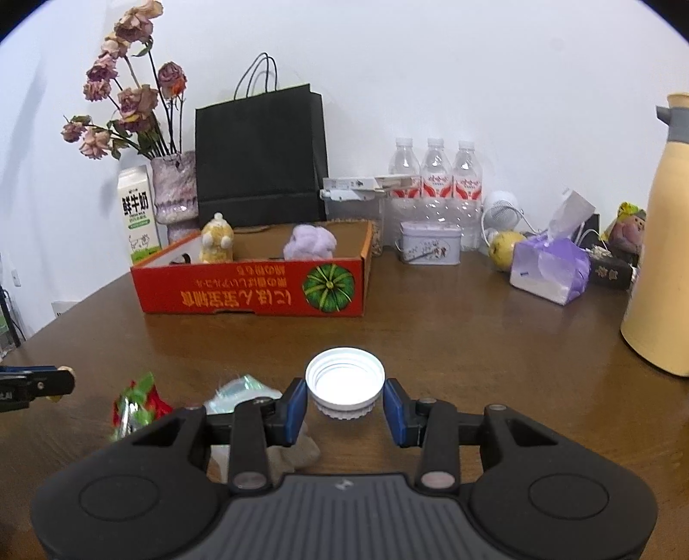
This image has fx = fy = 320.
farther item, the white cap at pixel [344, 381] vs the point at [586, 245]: The point at [586, 245]
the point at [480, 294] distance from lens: 42 cm
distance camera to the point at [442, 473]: 6 cm
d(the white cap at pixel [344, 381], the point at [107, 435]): 22 cm
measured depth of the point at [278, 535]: 4 cm
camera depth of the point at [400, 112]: 55 cm
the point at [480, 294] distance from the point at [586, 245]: 35 cm
